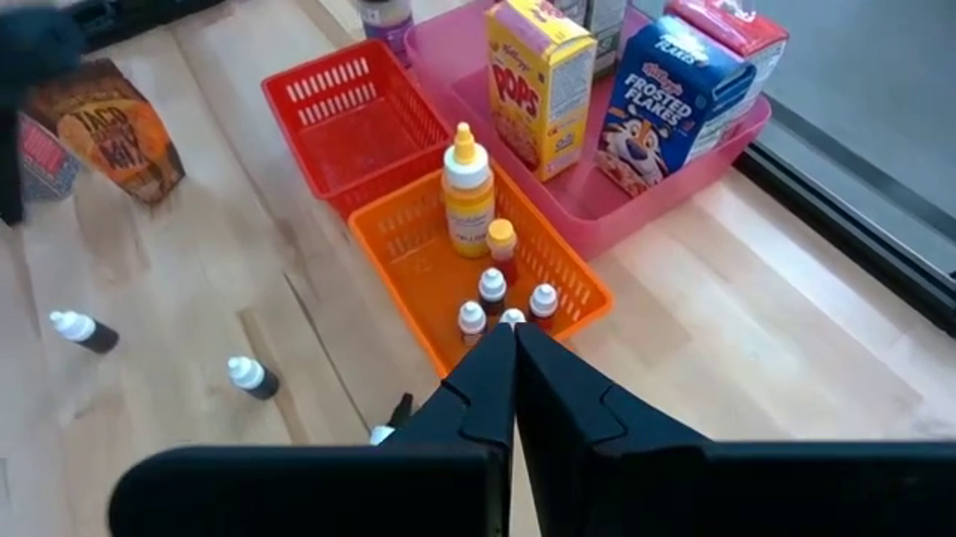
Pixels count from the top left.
**Question:** Report x, y, z in cm for the yellow bottle, relative to the camera, with axes x right, y forward, z up.
**Answer:** (-0.5, 29.8, 5.4)

